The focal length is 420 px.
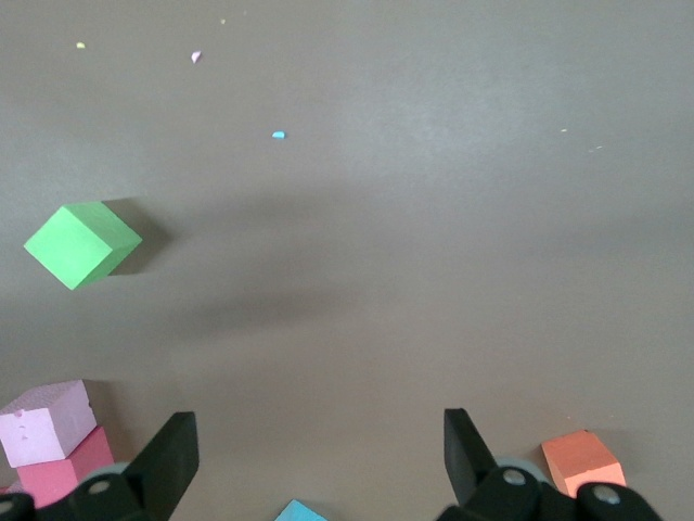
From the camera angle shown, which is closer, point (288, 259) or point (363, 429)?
point (288, 259)

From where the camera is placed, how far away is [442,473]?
511mm

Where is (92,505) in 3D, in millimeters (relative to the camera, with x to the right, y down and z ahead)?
(-59, 56, 96)

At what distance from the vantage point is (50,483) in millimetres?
442

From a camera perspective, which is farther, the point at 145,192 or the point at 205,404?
the point at 205,404

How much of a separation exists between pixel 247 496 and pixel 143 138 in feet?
1.44

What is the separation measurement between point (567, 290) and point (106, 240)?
0.48m

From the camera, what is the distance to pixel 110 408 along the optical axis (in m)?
0.49

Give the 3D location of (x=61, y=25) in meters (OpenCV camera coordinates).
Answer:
(-0.279, -0.229, 0.402)

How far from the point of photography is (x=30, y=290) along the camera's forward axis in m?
0.46

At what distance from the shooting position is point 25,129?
0.42 metres

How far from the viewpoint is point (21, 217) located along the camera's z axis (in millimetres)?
444

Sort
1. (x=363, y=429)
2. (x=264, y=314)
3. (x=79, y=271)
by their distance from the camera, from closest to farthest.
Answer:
(x=79, y=271) → (x=264, y=314) → (x=363, y=429)

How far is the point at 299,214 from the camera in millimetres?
442

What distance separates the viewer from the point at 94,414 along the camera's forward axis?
496 mm

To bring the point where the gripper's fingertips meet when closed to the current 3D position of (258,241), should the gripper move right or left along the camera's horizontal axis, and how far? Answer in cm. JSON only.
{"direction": "left", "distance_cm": 8.6}

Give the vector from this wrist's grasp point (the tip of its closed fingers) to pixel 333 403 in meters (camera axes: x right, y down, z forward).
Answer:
(-0.008, 0.105, 0.326)

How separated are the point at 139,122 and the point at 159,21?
0.10 m

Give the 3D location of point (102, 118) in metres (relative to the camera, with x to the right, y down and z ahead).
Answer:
(-0.250, -0.145, 0.421)

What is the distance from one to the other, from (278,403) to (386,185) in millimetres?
279

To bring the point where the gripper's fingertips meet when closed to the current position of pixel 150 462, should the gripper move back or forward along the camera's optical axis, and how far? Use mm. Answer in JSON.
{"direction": "back", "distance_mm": 49}

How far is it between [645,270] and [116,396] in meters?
0.62

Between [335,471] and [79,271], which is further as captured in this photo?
[335,471]

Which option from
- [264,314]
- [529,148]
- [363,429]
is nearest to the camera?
[529,148]

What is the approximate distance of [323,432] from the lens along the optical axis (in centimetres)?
49.9

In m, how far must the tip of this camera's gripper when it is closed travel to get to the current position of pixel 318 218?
0.30

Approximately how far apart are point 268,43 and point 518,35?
243mm
